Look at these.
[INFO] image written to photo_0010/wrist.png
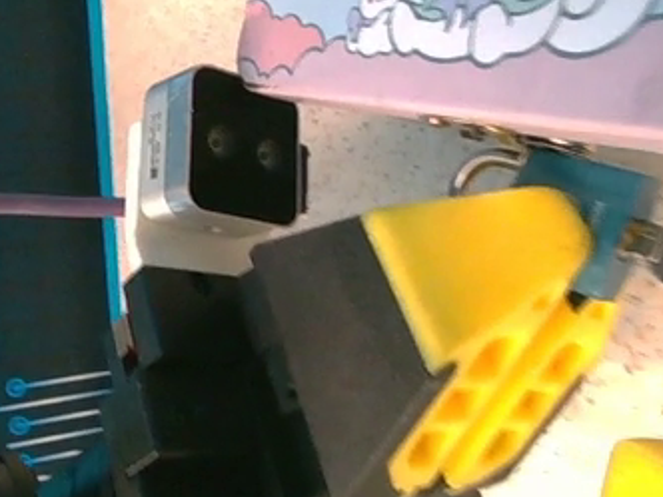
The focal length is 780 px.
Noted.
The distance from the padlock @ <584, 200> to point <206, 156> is 9.5 centimetres.
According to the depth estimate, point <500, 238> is 15.0 centimetres from the camera.
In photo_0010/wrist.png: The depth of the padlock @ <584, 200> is 15.3 centimetres.
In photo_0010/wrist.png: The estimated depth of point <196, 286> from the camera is 18.7 centimetres.
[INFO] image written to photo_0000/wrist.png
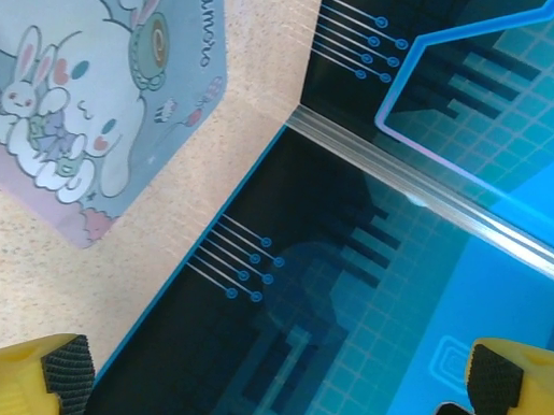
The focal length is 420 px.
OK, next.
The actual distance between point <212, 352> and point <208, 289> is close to 10.3 centimetres.
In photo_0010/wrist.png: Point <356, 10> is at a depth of 16.7 centimetres.
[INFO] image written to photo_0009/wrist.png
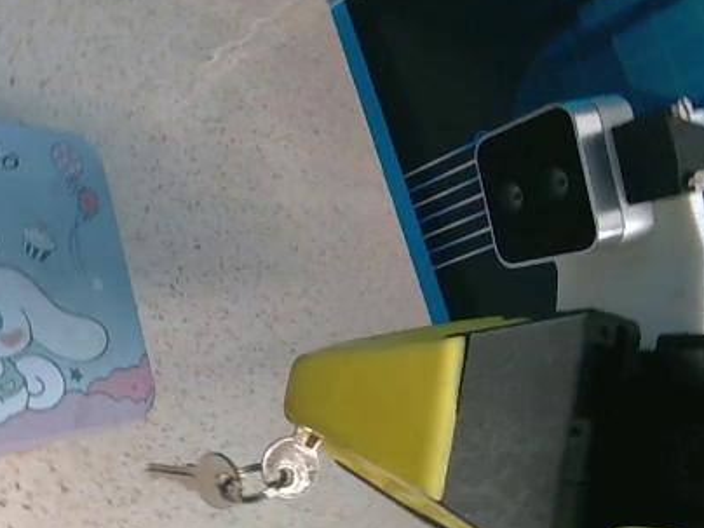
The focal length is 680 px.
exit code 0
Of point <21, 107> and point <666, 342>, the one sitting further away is point <21, 107>.
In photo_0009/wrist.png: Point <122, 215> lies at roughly 39.9 centimetres from the camera.
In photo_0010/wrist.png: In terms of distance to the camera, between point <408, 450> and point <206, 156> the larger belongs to point <206, 156>.
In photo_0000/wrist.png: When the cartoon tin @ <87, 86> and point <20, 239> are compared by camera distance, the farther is point <20, 239>.
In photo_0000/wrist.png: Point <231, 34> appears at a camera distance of 39.7 centimetres.
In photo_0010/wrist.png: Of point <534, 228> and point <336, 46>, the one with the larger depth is point <336, 46>.
